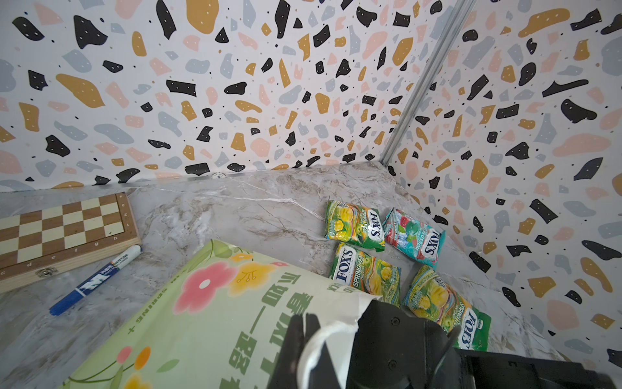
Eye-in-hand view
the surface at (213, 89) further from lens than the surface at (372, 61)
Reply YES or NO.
NO
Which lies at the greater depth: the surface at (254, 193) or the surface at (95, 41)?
surface at (254, 193)
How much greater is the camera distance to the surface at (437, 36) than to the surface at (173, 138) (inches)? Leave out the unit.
4.0
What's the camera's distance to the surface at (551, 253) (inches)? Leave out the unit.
19.7
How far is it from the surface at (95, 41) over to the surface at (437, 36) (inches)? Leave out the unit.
30.4
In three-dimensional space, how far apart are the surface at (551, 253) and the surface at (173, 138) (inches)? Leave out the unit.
35.8
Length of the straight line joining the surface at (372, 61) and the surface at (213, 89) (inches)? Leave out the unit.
16.2
